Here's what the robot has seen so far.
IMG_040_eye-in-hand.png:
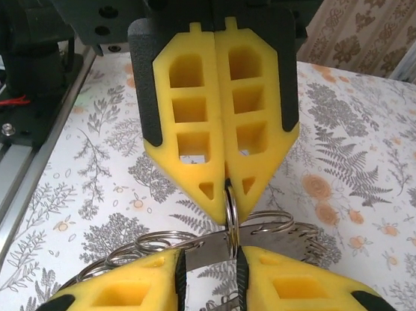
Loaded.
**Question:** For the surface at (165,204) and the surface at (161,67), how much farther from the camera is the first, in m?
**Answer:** by 0.220 meters

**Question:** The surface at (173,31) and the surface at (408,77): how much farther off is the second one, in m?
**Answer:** The surface at (408,77) sits 0.653 meters further back.

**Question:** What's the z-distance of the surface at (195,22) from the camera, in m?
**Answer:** Depth: 0.090 meters.

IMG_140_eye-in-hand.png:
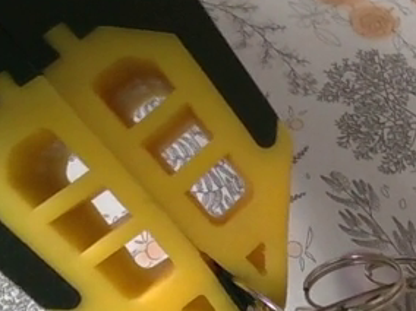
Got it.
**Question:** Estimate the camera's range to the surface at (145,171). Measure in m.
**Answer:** Somewhere near 0.095 meters.

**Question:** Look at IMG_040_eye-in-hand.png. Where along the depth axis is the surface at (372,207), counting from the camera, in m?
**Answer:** About 0.371 meters from the camera.

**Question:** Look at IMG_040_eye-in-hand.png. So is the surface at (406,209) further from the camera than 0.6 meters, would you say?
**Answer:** no

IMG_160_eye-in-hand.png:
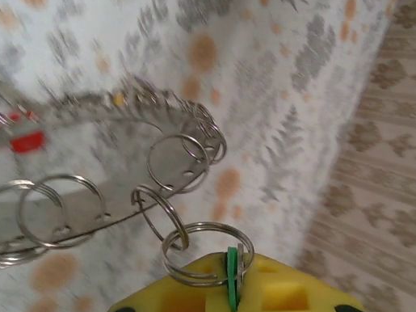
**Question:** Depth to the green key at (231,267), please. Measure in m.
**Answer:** It's 0.079 meters away.

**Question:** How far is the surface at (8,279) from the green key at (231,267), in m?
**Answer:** About 0.274 meters, straight-line.

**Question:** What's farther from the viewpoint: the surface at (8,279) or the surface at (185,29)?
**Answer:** That would be the surface at (185,29).

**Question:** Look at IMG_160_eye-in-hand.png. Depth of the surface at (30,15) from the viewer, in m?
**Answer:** It's 0.236 meters away.

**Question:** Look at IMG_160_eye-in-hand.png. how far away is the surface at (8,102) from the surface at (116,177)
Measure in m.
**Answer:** Around 0.112 meters.

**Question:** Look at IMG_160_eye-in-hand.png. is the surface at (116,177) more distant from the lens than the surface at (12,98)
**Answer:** yes

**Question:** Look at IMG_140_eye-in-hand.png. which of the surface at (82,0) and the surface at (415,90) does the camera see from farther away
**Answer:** I'd go with the surface at (415,90).

